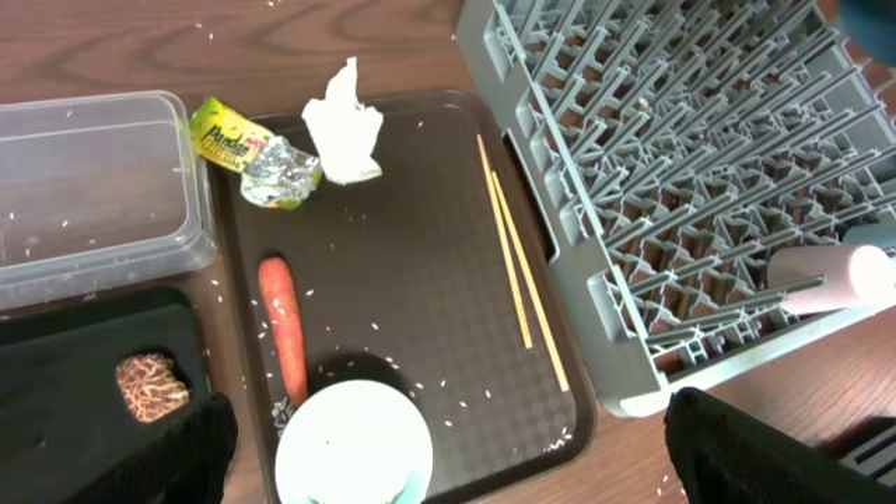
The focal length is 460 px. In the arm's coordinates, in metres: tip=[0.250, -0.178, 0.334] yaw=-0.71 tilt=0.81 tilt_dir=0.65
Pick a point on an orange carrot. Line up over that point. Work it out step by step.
Orange carrot: pixel (275, 277)
Going straight down, the gripper lands at: (371, 408)
Error right in the image: about -0.091 m
Error up in the image: about 0.109 m
Image right, in the arm's axes = (cos(yaw), sin(yaw)) = (cos(-0.71), sin(-0.71)) = (0.758, -0.652)
Image up, in the arm's axes = (-sin(yaw), cos(yaw)) = (0.652, 0.758)
Move = error right * image right + error up * image up = -0.091 * (0.758, -0.652) + 0.109 * (0.652, 0.758) = (0.002, 0.142) m
New position = tip + move = (0.250, -0.178) + (0.002, 0.142) = (0.252, -0.036) m
Distance to move = sqrt(0.002^2 + 0.142^2) = 0.142 m
Lined up before moving (within 0.02 m)? 0.142 >= 0.02, so no
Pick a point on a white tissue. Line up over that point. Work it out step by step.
White tissue: pixel (343, 121)
Going straight down, the gripper lands at: (371, 408)
Error right in the image: about -0.045 m
Error up in the image: about 0.274 m
Image right, in the arm's axes = (cos(yaw), sin(yaw)) = (cos(-0.71), sin(-0.71)) = (0.758, -0.652)
Image up, in the arm's axes = (-sin(yaw), cos(yaw)) = (0.652, 0.758)
Move = error right * image right + error up * image up = -0.045 * (0.758, -0.652) + 0.274 * (0.652, 0.758) = (0.145, 0.237) m
New position = tip + move = (0.250, -0.178) + (0.145, 0.237) = (0.395, 0.059) m
Distance to move = sqrt(0.145^2 + 0.237^2) = 0.278 m
Lined up before moving (within 0.02 m)? 0.278 >= 0.02, so no
